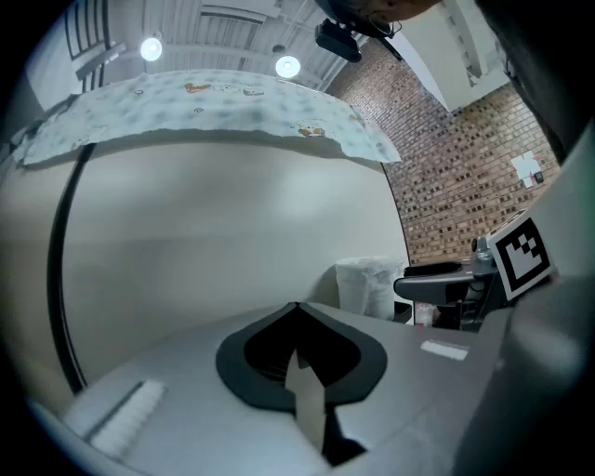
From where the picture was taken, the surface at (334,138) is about 11 inches away.
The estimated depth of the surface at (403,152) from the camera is 73 inches.
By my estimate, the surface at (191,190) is 7 inches from the camera.
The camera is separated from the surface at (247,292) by 7 inches.
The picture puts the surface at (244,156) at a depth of 9 inches.
